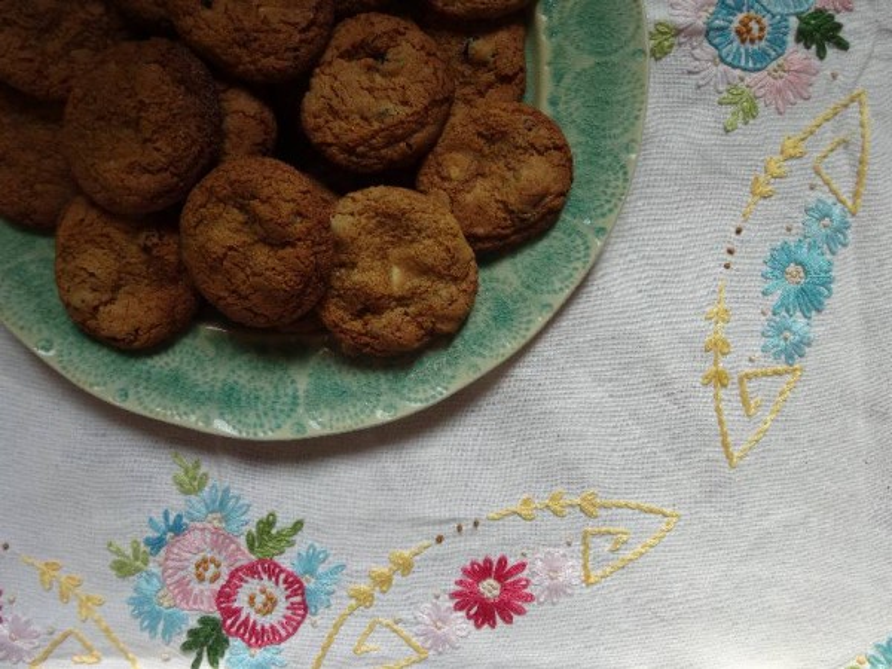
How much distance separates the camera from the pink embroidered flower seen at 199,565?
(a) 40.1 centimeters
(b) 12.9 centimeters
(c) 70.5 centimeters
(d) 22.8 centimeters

a

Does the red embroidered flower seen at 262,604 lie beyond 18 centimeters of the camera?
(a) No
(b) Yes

b

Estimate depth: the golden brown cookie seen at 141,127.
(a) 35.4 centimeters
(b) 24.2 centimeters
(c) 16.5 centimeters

a

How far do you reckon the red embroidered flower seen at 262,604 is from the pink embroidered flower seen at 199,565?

2.7 centimeters.

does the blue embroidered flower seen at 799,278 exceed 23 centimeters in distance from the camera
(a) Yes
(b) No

a

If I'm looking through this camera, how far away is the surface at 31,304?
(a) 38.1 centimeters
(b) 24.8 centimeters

a

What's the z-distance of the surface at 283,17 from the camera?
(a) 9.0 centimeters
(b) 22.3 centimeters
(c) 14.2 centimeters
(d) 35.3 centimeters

d

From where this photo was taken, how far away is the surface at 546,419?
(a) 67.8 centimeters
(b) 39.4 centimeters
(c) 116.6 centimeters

b

